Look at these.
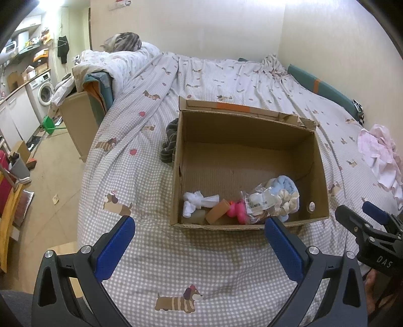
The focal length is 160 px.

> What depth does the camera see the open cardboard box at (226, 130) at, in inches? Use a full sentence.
The camera is separated from the open cardboard box at (226, 130) by 11.6 inches.
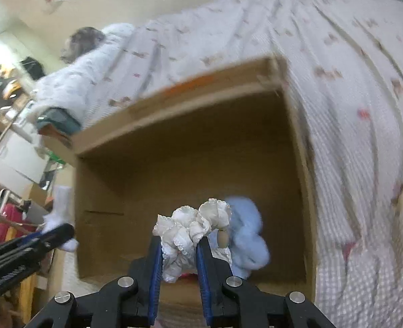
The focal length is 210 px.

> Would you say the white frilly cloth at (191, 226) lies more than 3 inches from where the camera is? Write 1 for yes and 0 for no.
1
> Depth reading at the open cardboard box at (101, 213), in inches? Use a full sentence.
Measured from the camera, the open cardboard box at (101, 213) is 11.3 inches away.
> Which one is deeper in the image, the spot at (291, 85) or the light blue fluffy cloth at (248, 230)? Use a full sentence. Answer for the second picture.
Of the light blue fluffy cloth at (248, 230) and the spot at (291, 85), the one farther from the camera is the spot at (291, 85).
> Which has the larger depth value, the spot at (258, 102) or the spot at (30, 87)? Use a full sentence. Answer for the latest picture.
Depth comparison of the spot at (258, 102) and the spot at (30, 87): the farther is the spot at (30, 87).
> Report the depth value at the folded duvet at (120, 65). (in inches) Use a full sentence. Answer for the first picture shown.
The folded duvet at (120, 65) has a depth from the camera of 18.5 inches.
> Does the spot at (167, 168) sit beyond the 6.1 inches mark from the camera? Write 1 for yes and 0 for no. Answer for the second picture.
1
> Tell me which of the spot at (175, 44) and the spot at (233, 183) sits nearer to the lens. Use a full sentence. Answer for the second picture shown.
Measured from the camera, the closer of the spot at (175, 44) and the spot at (233, 183) is the spot at (233, 183).
